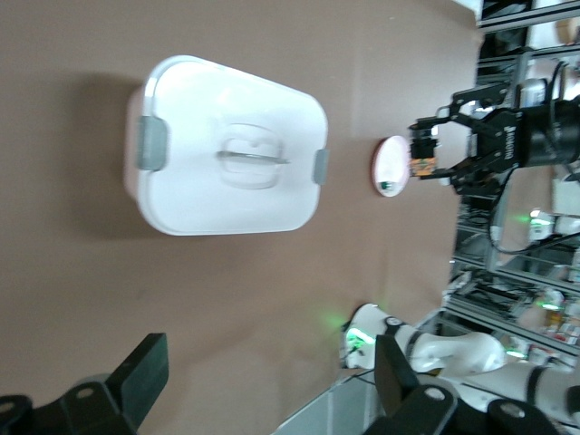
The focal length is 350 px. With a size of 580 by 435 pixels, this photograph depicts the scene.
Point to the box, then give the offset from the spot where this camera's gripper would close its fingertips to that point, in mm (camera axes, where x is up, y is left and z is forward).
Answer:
(200,190), offset (105, 118, 327)

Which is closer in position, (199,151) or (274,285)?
(199,151)

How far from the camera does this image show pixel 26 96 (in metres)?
0.462

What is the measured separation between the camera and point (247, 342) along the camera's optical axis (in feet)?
2.686

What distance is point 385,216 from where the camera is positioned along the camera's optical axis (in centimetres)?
111.4

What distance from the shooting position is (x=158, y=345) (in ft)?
0.460

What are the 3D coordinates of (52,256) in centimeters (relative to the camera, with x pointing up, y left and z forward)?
(-5.1, 35.8, 51.7)

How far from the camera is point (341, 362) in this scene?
1.108 metres

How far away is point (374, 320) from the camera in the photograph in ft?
3.500

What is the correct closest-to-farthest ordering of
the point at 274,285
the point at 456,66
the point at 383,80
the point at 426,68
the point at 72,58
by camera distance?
the point at 72,58, the point at 274,285, the point at 383,80, the point at 426,68, the point at 456,66

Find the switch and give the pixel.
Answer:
(422, 166)

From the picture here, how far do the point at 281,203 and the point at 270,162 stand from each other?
7.4cm

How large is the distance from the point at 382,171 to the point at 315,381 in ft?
2.144

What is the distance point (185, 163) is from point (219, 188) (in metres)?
0.064

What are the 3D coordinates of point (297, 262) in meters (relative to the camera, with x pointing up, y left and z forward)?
(-0.102, -0.012, 0.881)

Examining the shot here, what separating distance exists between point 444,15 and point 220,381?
126.0 cm

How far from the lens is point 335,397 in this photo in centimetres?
113.3

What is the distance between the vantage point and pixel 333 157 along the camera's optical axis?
0.895m

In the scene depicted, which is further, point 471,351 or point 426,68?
point 426,68
